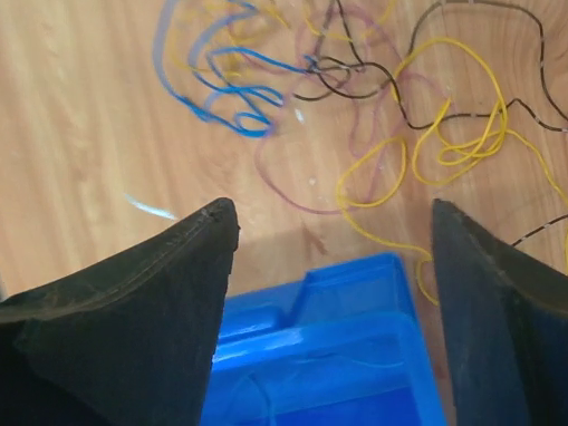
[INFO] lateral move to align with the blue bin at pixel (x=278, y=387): Left: 1.5 inches
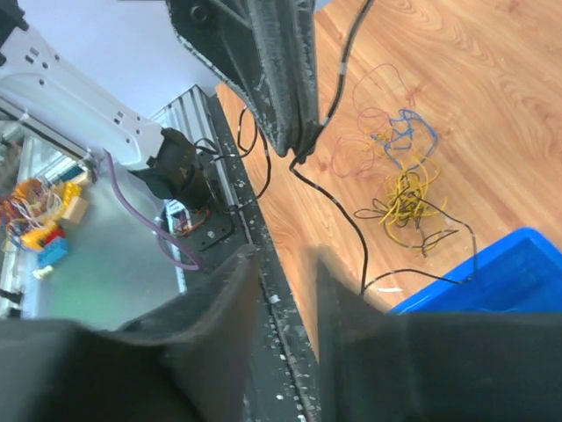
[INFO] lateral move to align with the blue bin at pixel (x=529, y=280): Right: 9.2 inches
